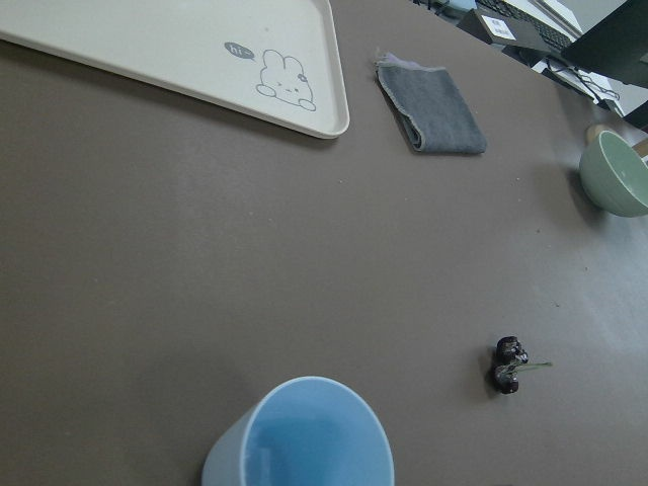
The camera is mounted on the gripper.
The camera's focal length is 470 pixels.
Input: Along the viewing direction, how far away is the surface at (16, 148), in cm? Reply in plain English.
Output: The surface at (16, 148) appears at a camera distance of 27.9 cm.
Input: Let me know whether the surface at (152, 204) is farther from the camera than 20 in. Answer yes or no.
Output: no
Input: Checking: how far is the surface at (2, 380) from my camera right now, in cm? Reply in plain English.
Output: Relative to the camera, the surface at (2, 380) sits at a depth of 22.6 cm.
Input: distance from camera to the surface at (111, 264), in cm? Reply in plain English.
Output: From the lens, the surface at (111, 264) is about 27.8 cm away.
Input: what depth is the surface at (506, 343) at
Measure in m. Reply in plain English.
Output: Relative to the camera, the surface at (506, 343) sits at a depth of 0.408 m.
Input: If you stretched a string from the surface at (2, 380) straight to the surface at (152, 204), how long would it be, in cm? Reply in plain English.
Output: A string stretched from the surface at (2, 380) to the surface at (152, 204) would measure 13.1 cm.
